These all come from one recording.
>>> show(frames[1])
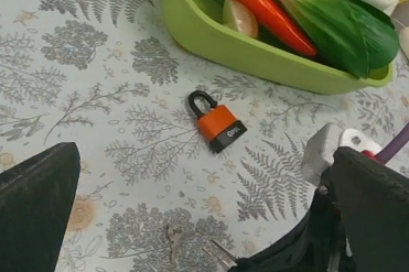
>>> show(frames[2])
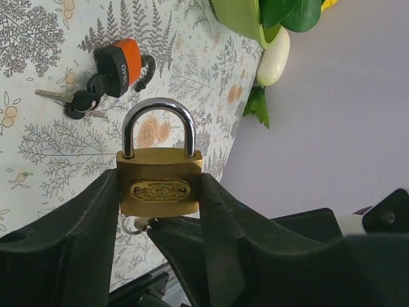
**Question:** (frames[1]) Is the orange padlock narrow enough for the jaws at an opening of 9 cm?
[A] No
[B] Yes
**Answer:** B

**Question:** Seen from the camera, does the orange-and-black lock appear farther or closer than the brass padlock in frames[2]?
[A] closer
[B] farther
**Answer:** B

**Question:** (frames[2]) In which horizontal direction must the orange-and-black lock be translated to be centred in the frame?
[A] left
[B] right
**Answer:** B

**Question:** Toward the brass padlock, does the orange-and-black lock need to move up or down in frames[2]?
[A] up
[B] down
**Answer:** B

